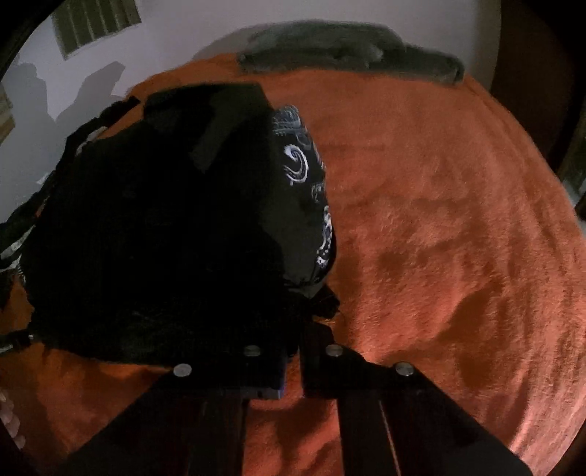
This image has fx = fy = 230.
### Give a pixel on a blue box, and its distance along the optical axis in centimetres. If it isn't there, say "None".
None

### Give a pixel on any blanket, and its distance along the optical axis in centimetres. If it isn't there, say "None".
(439,219), 16.1 centimetres

